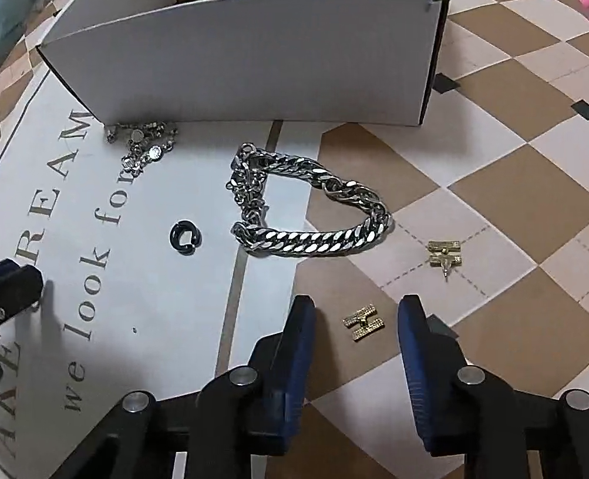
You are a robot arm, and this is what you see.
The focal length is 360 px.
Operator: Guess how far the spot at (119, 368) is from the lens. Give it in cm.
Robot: 13.9 centimeters
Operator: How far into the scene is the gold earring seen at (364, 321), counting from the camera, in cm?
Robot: 12.8 centimeters
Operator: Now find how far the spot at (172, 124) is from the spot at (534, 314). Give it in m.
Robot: 0.190 meters
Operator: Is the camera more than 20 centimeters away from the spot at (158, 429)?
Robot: No
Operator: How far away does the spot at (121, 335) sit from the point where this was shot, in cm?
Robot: 14.4 centimeters
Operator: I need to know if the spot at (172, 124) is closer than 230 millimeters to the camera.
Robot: Yes
